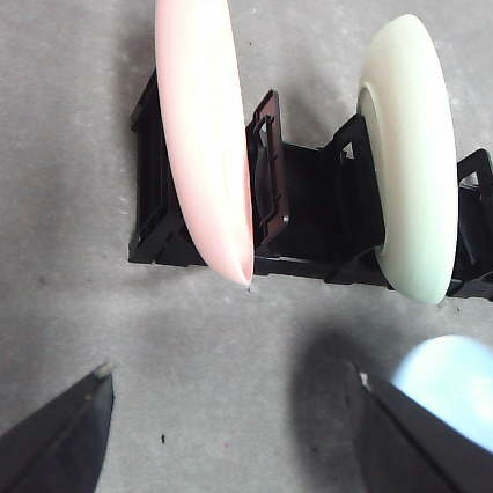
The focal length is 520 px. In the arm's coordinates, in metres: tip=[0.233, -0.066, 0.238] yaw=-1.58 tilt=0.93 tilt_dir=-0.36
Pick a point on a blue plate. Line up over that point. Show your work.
Blue plate: pixel (483, 404)
Spot straight below the gripper: (72, 474)
Gap right in the picture ≈ 0.253 m
Gap up in the picture ≈ 0.046 m
Picture right, in the arm's axes = (cos(yaw), sin(yaw)) = (cos(-1.58), sin(-1.58)) = (-0.009, -1.000)
Picture up, in the arm's axes = (-sin(yaw), cos(yaw)) = (1.000, -0.009)
Move = gap right * picture right + gap up * picture up = 0.253 * (-0.009, -1.000) + 0.046 * (1.000, -0.009) = (0.044, -0.253) m
New position = tip + move = (0.233, -0.066) + (0.044, -0.253) = (0.277, -0.319) m
Length of the move = sqrt(0.044^2 + (-0.253)^2) = 0.257 m
Lined up already (within 0.02 m)? 0.257 >= 0.02, so no
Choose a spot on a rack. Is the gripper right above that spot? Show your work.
Rack: pixel (315, 206)
Spot straight below the gripper: (72, 474)
Gap right in the picture ≈ 0.168 m
Gap up in the picture ≈ 0.213 m
Picture right, in the arm's axes = (cos(yaw), sin(yaw)) = (cos(-1.58), sin(-1.58)) = (-0.009, -1.000)
Picture up, in the arm's axes = (-sin(yaw), cos(yaw)) = (1.000, -0.009)
Move = gap right * picture right + gap up * picture up = 0.168 * (-0.009, -1.000) + 0.213 * (1.000, -0.009) = (0.211, -0.170) m
New position = tip + move = (0.233, -0.066) + (0.211, -0.170) = (0.444, -0.236) m
Length of the move = sqrt(0.211^2 + (-0.170)^2) = 0.271 m
Lined up (within 0.02 m)? 0.271 >= 0.02, so no
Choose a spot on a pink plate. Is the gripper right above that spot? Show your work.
Pink plate: pixel (205, 113)
Spot straight below the gripper: (72, 474)
Gap right in the picture ≈ 0.011 m
Gap up in the picture ≈ 0.131 m
Picture right, in the arm's axes = (cos(yaw), sin(yaw)) = (cos(-1.58), sin(-1.58)) = (-0.009, -1.000)
Picture up, in the arm's axes = (-sin(yaw), cos(yaw)) = (1.000, -0.009)
Move = gap right * picture right + gap up * picture up = 0.011 * (-0.009, -1.000) + 0.131 * (1.000, -0.009) = (0.131, -0.012) m
New position = tip + move = (0.233, -0.066) + (0.131, -0.012) = (0.364, -0.078) m
Length of the move = sqrt(0.131^2 + (-0.012)^2) = 0.132 m
Lined up (within 0.02 m)? 0.132 >= 0.02, so no
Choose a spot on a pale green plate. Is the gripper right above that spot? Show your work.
Pale green plate: pixel (418, 148)
Spot straight below the gripper: (72, 474)
Gap right in the picture ≈ 0.142 m
Gap up in the picture ≈ 0.160 m
Picture right, in the arm's axes = (cos(yaw), sin(yaw)) = (cos(-1.58), sin(-1.58)) = (-0.009, -1.000)
Picture up, in the arm's axes = (-sin(yaw), cos(yaw)) = (1.000, -0.009)
Move = gap right * picture right + gap up * picture up = 0.142 * (-0.009, -1.000) + 0.160 * (1.000, -0.009) = (0.159, -0.143) m
New position = tip + move = (0.233, -0.066) + (0.159, -0.143) = (0.392, -0.209) m
Length of the move = sqrt(0.159^2 + (-0.143)^2) = 0.214 m
Lined up (within 0.02 m)? 0.214 >= 0.02, so no
